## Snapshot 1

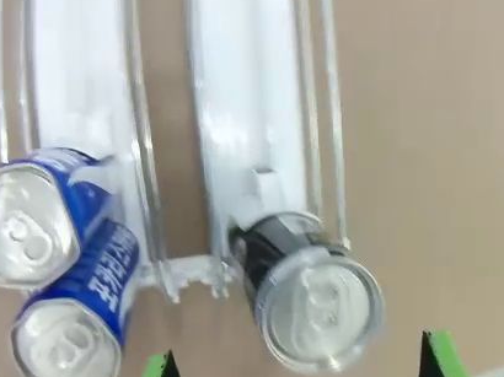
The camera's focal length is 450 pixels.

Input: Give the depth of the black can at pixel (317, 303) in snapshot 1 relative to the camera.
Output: Around 7.1 inches
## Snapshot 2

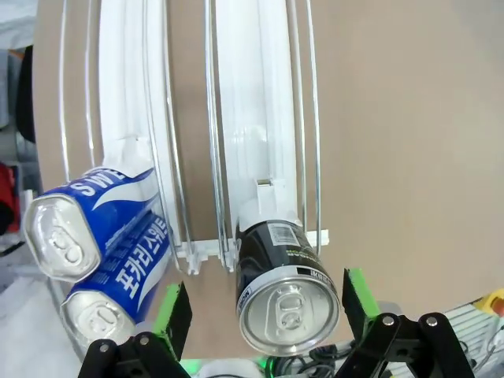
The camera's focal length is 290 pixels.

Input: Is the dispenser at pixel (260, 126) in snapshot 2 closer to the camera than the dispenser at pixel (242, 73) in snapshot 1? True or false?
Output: True
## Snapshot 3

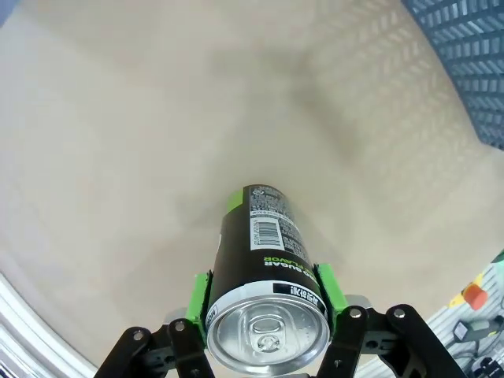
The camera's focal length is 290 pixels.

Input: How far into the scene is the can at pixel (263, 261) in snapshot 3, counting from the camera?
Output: Around 4.7 inches
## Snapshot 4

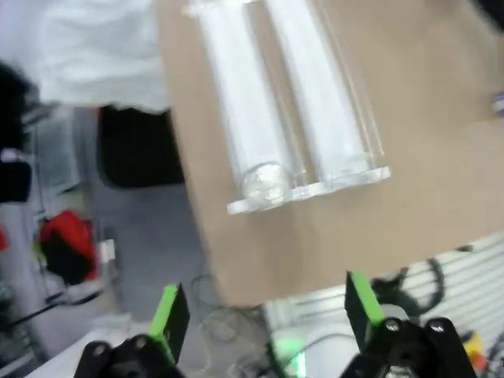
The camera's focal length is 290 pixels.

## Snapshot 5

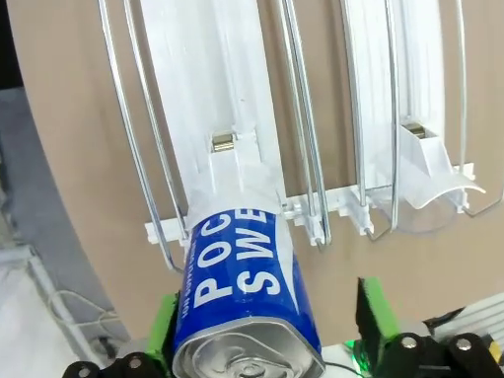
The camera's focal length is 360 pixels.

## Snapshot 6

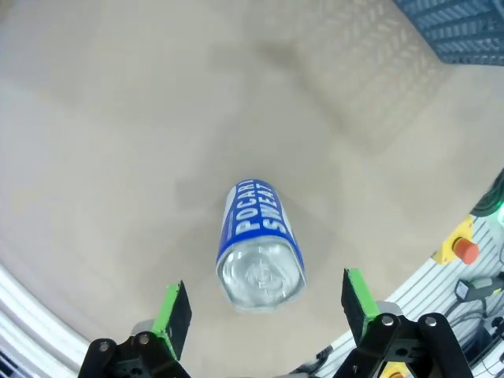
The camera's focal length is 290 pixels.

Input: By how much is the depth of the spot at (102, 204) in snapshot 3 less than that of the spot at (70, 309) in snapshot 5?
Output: 46.1 inches
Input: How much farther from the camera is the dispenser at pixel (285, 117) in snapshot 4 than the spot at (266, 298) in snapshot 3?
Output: 13.4 inches
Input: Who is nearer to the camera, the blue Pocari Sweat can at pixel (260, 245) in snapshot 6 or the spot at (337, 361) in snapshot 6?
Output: The blue Pocari Sweat can at pixel (260, 245) in snapshot 6
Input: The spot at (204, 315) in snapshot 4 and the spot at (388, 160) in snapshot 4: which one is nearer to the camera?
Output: The spot at (388, 160) in snapshot 4
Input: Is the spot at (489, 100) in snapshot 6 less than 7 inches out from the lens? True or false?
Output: False
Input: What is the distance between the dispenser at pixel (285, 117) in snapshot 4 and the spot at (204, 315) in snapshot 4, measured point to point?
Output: Around 48.6 inches
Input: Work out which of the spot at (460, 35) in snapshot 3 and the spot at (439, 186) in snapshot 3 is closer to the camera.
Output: The spot at (460, 35) in snapshot 3
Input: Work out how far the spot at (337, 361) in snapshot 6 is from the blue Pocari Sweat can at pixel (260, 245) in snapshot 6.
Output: Around 21.5 inches
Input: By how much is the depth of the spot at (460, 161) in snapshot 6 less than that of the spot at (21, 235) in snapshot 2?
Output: 30.0 inches
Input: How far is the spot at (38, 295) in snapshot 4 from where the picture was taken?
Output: Around 60.4 inches
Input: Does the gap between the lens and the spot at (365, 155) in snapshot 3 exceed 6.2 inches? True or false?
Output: True
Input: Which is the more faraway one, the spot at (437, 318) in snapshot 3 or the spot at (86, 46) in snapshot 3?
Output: The spot at (437, 318) in snapshot 3
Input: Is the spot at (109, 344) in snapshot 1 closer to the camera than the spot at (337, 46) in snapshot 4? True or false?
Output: True
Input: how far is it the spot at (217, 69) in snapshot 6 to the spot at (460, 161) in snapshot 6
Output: Around 11.3 inches
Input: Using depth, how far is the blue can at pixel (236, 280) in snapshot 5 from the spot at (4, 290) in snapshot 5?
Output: Around 59.5 inches
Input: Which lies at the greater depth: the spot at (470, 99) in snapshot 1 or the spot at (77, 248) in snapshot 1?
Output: The spot at (470, 99) in snapshot 1
